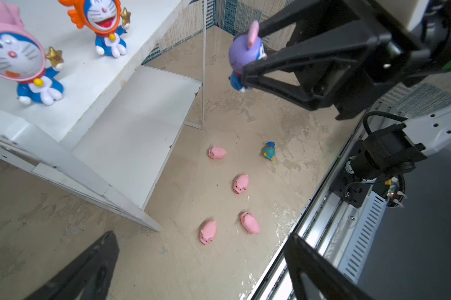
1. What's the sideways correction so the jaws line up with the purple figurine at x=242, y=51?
right: 32mm
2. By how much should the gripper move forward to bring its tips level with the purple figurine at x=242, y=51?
about 85mm
